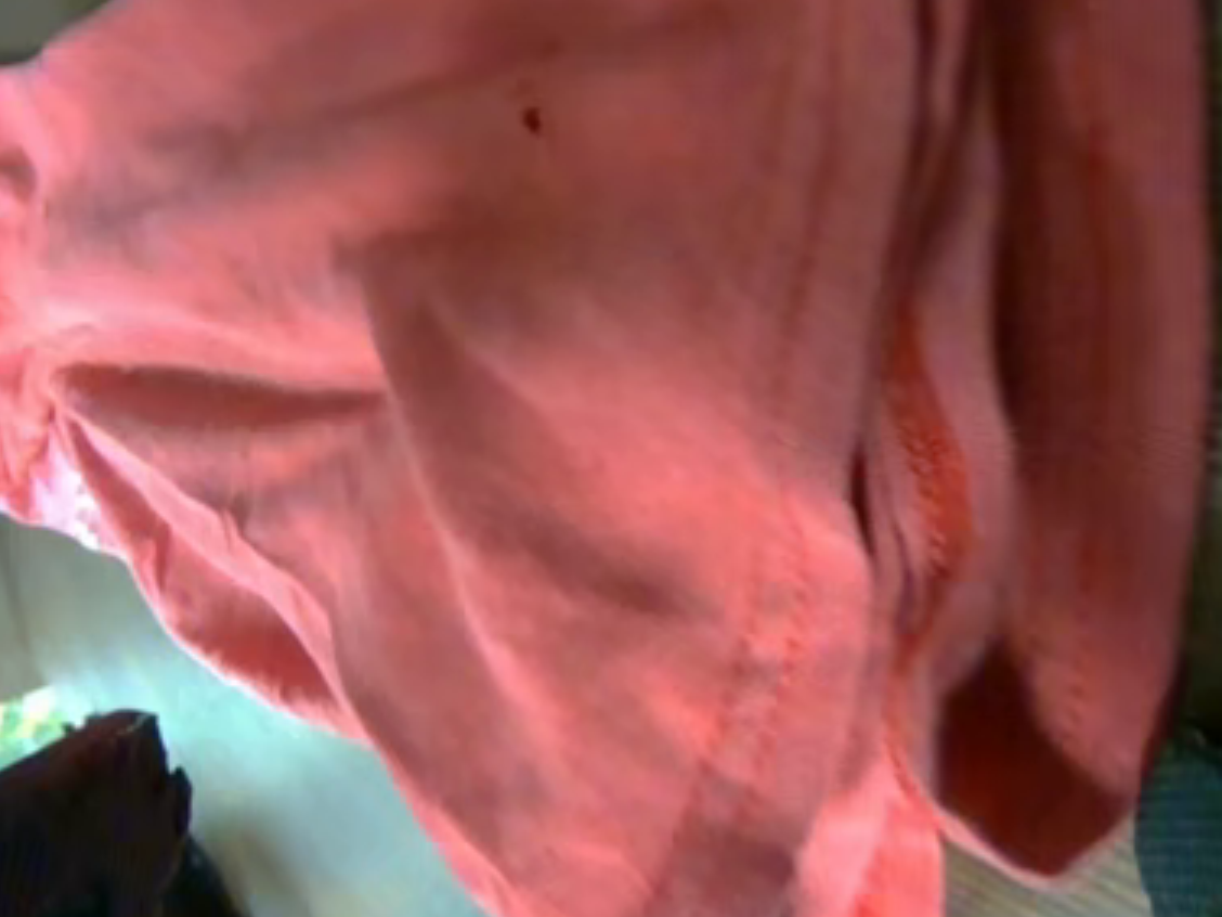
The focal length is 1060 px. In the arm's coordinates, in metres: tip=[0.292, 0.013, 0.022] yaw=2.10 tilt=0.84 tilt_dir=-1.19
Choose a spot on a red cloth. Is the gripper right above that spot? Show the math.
Red cloth: at (554, 284)
Spot straight below the gripper: (840, 667)
Gap right in the image ≈ -0.041 m
Gap up in the image ≈ 0.035 m
Image right, in the arm's axes = (cos(yaw), sin(yaw)) = (cos(2.10), sin(2.10)) = (-0.505, 0.863)
Image up, in the arm's axes = (-sin(yaw), cos(yaw)) = (-0.863, -0.505)
Move = gap right × image right + gap up × image up = -0.041 × (-0.505, 0.863) + 0.035 × (-0.863, -0.505) = (-0.010, -0.053) m
Goal = tip + move = (0.292, 0.013) + (-0.010, -0.053) = (0.282, -0.040) m
Distance to move = √((-0.010)² + (-0.053)²) = 0.054 m
Lined up (within 0.02 m)? 0.054 ≥ 0.02, so no
